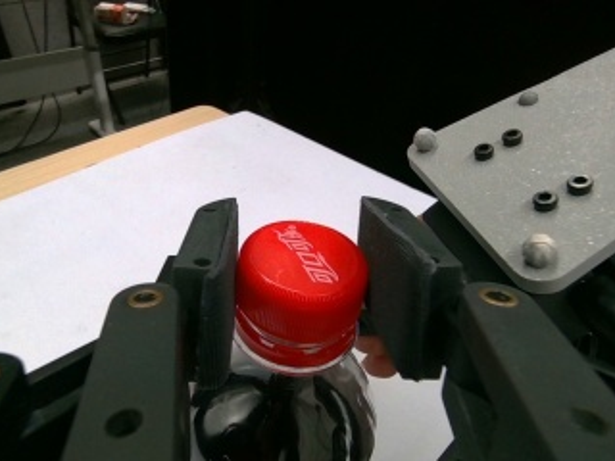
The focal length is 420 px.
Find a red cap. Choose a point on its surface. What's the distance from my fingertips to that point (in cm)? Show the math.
Where the fingertips would meet: pixel (308, 238), depth ≈ 11.2 cm
Red cap: pixel (300, 267), depth ≈ 9.3 cm
Ahead = object depth - fingertip depth = 9.3 - 11.2 = -1.9 cm
Right of the fingertips ≈ -0.3 cm
Down from the fingertips ≈ 0.6 cm
Straight-line distance = sqrt(ahead^2 + right^2 + down^2) = sqrt((-1.9)^2 + (-0.3)^2 + 0.6^2) = 2.0 cm
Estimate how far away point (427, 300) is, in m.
0.078
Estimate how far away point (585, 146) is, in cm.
8.8
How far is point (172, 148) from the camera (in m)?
0.552
